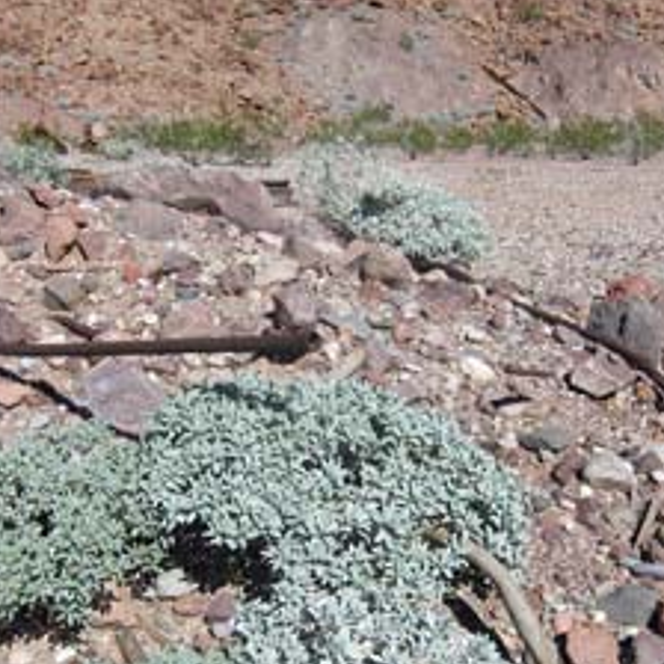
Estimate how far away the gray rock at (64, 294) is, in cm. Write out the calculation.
Edge pixels: (42, 292), (86, 292)
Physical size ≈ 15.7 cm
Size in the image = 86 − 42 = 44 px
Focal length ≈ 1130 px
Distance from the camera = focal length × physical size / size in the image = 1130 × 15.7 / 44 = 403.2 cm
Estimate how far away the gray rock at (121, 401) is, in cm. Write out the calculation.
Edge pixels: (82, 375), (151, 422)
Physical size ≈ 26.5 cm
Size in the image = √((151 − 82)² + (422 − 375)²) = 83 px
Distance from the camera = focal length × physical size / size in the image = 1130 × 26.5 / 83 = 360.8 cm
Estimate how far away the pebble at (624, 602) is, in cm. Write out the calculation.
Edge pixels: (598, 604), (657, 604)
Physical size ≈ 16.8 cm
Size in the image = 657 − 598 = 59 px
Distance from the camera = focal length × physical size / size in the image = 1130 × 16.8 / 59 = 321.8 cm
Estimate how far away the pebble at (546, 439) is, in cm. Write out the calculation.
Edge pixels: (517, 437), (576, 437)
Physical size ≈ 20.0 cm
Size in the image = 576 − 517 = 59 px
Distance from the camera = focal length × physical size / size in the image = 1130 × 20.0 / 59 = 383.1 cm
